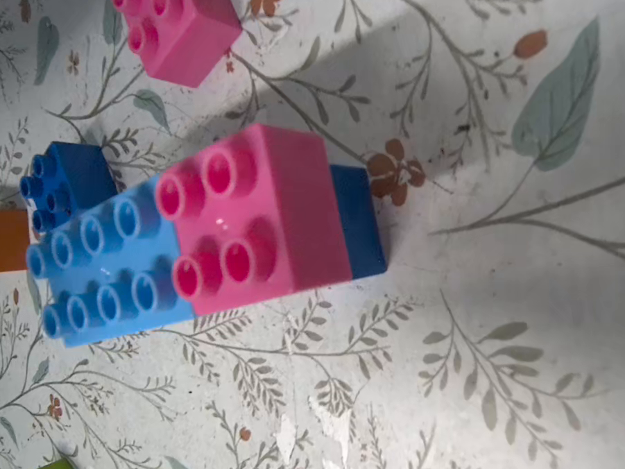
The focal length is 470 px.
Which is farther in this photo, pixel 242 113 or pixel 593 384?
pixel 242 113

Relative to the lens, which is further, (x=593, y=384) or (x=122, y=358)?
(x=122, y=358)

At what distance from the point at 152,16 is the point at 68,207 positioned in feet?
0.30

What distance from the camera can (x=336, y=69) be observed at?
155mm

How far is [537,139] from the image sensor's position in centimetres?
11.3

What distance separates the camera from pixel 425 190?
0.443 feet

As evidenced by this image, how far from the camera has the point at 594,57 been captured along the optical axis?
0.10 meters

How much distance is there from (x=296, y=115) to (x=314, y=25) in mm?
27

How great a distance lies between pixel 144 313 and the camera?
0.13 metres

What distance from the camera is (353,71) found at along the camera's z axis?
0.15 metres

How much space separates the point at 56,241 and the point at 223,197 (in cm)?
7.4

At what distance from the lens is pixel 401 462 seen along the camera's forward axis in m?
0.14

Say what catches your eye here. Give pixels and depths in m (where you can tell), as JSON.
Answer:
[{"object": "light-blue bar", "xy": [105, 266]}, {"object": "pink square", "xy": [256, 216], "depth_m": 0.099}, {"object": "dark-blue brick", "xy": [359, 224], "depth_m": 0.141}]

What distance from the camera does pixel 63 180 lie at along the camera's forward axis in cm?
23.1

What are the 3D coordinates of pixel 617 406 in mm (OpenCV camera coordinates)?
(76, 40, 100)

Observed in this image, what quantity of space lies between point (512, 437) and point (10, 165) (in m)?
0.30

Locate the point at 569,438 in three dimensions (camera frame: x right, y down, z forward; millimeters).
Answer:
(68, 50, 108)

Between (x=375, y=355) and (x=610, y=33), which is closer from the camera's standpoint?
(x=610, y=33)
